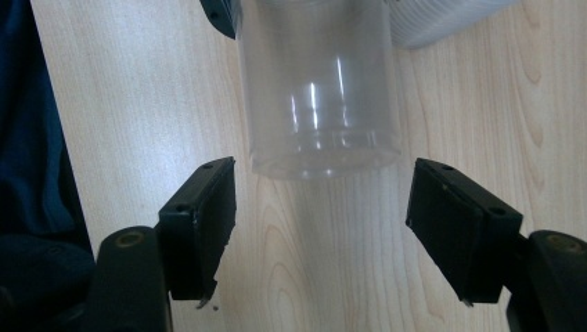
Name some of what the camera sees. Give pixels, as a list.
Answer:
- cup [319,89]

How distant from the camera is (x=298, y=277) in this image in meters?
0.230

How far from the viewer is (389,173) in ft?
0.751

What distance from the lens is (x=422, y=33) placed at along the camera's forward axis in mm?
193

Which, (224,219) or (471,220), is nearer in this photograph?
(471,220)

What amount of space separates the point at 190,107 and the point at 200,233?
0.507ft

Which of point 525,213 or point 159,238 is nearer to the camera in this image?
point 159,238

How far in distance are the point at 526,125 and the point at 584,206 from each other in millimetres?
92

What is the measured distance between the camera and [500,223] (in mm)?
66

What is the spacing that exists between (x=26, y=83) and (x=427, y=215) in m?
0.301

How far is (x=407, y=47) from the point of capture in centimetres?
21.7

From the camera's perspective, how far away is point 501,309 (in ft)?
0.840

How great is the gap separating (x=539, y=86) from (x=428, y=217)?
8.93 inches

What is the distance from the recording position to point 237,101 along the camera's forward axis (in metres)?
0.209

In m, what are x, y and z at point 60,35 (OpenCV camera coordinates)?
(-0.150, -0.084, 0.192)

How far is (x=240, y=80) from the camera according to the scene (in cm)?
20.8

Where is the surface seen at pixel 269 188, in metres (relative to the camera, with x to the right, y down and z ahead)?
(-0.017, 0.017, 0.219)

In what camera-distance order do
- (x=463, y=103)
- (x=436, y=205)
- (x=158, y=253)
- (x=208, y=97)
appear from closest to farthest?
(x=158, y=253) < (x=436, y=205) < (x=208, y=97) < (x=463, y=103)
